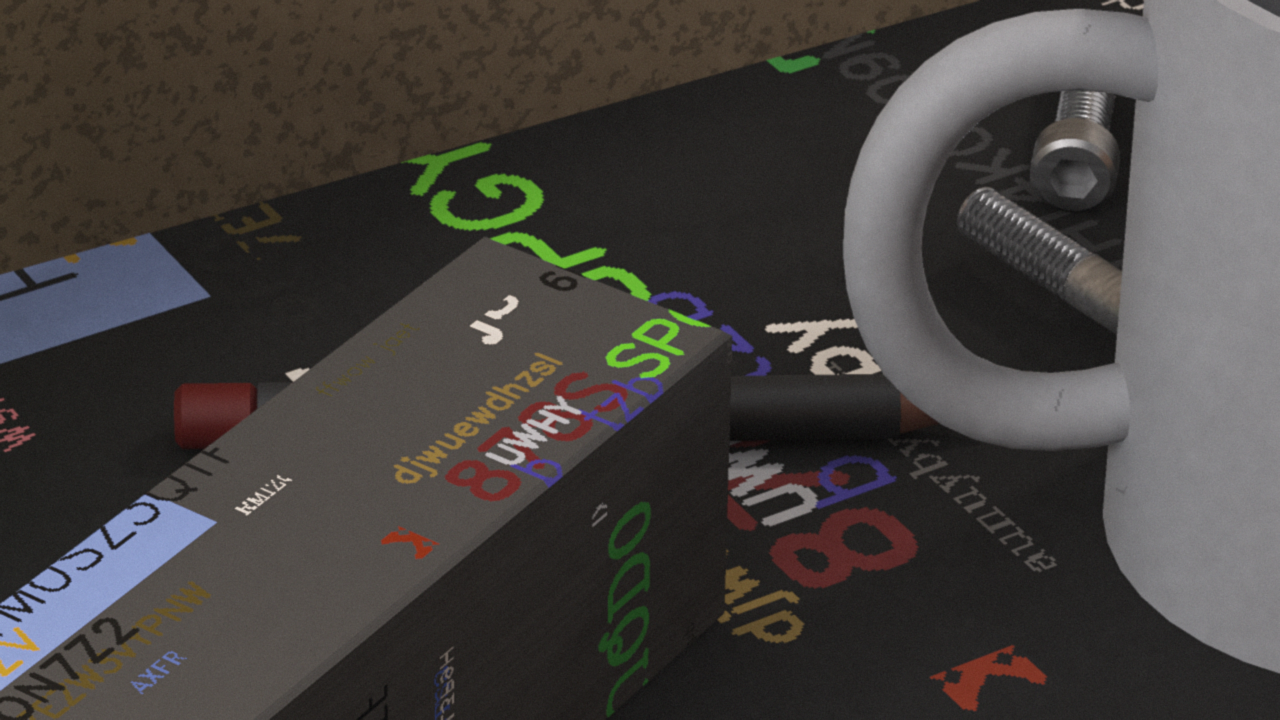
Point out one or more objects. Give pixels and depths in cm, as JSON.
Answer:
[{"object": "bolt", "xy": [1077, 153], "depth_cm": 72.3}]

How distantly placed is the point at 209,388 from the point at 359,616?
0.10m

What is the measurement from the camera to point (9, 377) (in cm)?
69.3

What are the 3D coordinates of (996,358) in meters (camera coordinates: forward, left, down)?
(0.700, -0.049, 0.000)

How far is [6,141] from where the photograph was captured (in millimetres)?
702

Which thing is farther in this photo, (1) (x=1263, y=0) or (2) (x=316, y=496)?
(1) (x=1263, y=0)

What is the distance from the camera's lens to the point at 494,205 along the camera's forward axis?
2.394ft

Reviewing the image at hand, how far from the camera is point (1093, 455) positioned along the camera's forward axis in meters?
0.68

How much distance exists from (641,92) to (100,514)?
0.418 ft

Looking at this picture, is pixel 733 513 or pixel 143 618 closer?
pixel 143 618

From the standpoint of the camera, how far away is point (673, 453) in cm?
62.3

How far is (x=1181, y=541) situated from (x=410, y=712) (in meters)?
0.11

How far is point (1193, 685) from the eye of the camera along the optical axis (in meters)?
0.64

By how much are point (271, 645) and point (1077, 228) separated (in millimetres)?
193

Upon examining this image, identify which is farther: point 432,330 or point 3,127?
point 3,127

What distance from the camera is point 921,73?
2.035 ft

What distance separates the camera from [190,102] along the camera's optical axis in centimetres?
71.4

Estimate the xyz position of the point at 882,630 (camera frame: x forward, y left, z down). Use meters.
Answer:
(0.649, -0.031, 0.034)
